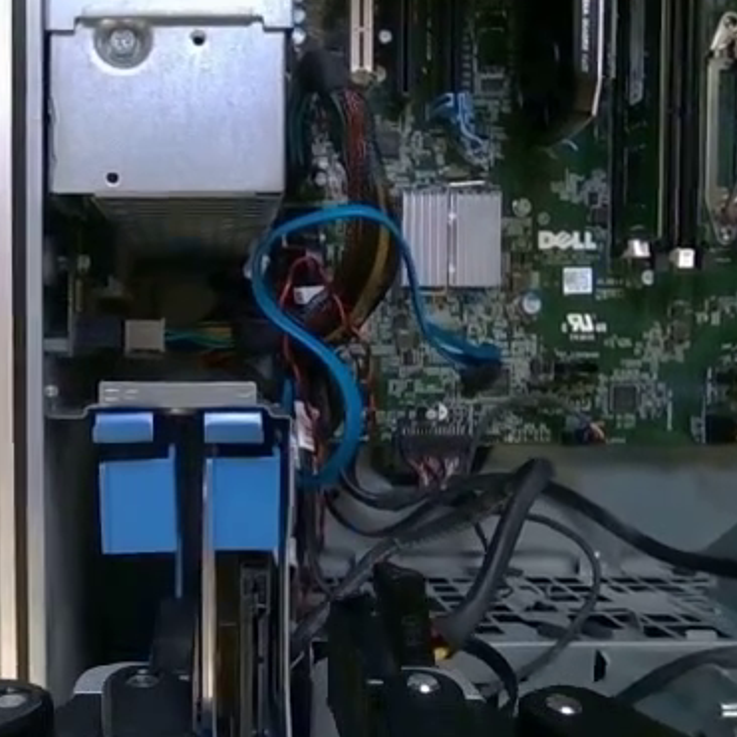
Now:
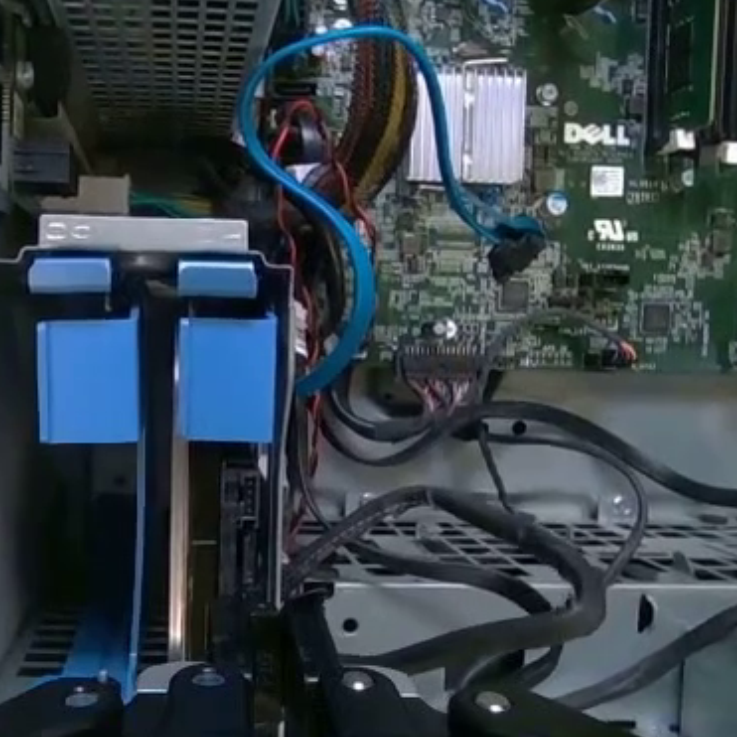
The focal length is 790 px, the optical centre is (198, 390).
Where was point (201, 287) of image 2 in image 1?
[221, 437]
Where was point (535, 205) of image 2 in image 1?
[513, 303]
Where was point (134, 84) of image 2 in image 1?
[166, 240]
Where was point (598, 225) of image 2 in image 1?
[571, 318]
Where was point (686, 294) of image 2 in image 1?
[651, 377]
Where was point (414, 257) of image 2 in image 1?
[408, 351]
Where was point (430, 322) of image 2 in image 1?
[423, 407]
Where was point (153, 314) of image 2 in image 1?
[187, 443]
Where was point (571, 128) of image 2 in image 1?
[544, 235]
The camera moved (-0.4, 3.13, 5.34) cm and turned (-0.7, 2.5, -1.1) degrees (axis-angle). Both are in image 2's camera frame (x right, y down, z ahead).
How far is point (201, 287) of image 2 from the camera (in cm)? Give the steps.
Match in image 1: (221, 437)
Lens distortion: small
Corrected for the turn = (221, 437) rotated by (0.7, -2.5, 1.1) degrees = (186, 427)
Shift in y = 427 - 287 = 140 px
Pixels from centre = 427 - 390 = 37 px
Depth = (focal length * move down - pixels from centre * move ahead) / shift = (790 * 3.13 - 37 * 5.34) / 140 = (2472.7 - 197.58) / 140 = 2275.12 / 140 = 16.3 cm
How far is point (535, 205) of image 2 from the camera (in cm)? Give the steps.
Match in image 1: (513, 303)
Lens distortion: small
Corrected for the turn = (513, 303) rotated by (0.7, -2.5, 1.1) degrees = (476, 300)
Shift in y = 300 - 205 = 95 px
Pixels from centre = 300 - 390 = -90 px
Depth = (focal length * move down - pixels from centre * move ahead) / shift = (790 * 3.13 - (-90) * 5.34) / 95 = (2472.7 - (-480.6)) / 95 = 2953.3 / 95 = 31.1 cm
